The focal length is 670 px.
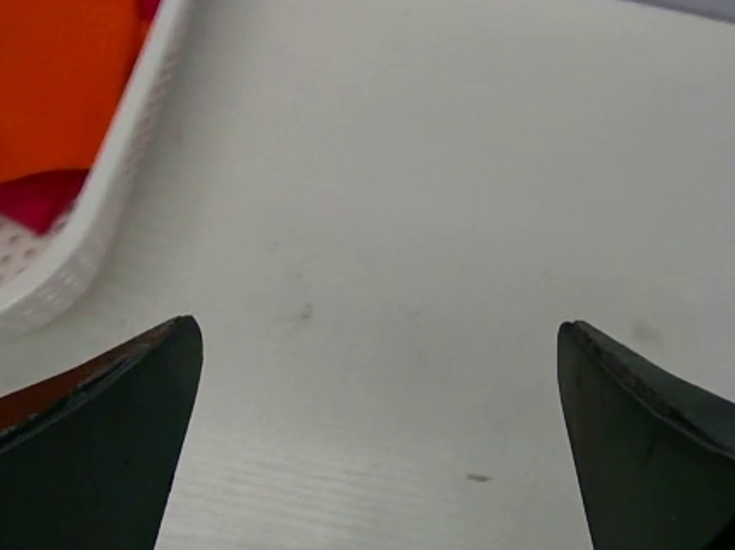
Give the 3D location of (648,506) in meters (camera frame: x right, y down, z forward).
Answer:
(0.040, 0.033, 0.094)

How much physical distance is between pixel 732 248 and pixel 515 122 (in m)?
0.16

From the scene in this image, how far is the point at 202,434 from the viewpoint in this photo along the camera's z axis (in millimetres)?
339

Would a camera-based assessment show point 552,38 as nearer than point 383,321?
No

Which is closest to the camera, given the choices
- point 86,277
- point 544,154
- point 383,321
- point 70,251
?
point 70,251

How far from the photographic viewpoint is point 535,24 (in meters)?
0.46

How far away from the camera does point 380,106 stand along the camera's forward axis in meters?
0.42

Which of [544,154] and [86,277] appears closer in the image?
[86,277]

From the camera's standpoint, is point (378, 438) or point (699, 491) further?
point (378, 438)

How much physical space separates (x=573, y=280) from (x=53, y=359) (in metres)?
0.28

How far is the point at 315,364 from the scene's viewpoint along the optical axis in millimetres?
357

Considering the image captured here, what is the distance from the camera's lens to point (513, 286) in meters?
0.38

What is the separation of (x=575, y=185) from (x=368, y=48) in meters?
0.16

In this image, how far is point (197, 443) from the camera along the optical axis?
1.109 ft

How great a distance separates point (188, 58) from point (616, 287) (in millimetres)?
298

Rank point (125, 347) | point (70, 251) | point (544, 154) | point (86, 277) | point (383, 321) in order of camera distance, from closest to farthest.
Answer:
point (125, 347)
point (70, 251)
point (86, 277)
point (383, 321)
point (544, 154)

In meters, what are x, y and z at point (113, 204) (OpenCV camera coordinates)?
(-0.119, -0.033, 0.320)

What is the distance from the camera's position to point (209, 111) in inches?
16.20

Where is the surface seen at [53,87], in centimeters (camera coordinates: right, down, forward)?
(-16.2, -9.7, 35.1)

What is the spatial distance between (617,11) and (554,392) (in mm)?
288

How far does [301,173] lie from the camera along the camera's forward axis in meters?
0.40

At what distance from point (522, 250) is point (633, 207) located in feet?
0.27

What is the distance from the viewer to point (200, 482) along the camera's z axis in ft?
1.09
